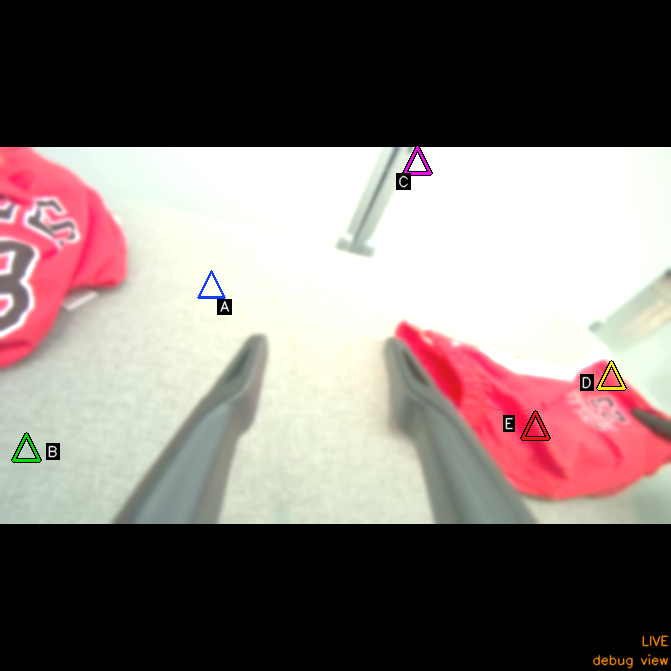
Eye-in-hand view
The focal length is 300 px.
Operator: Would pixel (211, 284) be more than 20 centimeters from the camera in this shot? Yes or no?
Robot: Yes.
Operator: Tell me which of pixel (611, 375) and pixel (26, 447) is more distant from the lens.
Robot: Pixel (611, 375).
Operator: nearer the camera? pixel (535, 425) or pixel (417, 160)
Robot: Pixel (535, 425).
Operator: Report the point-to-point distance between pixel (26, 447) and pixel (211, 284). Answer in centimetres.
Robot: 18.3 centimeters.
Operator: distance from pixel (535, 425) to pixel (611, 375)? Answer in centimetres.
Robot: 22.8 centimeters.
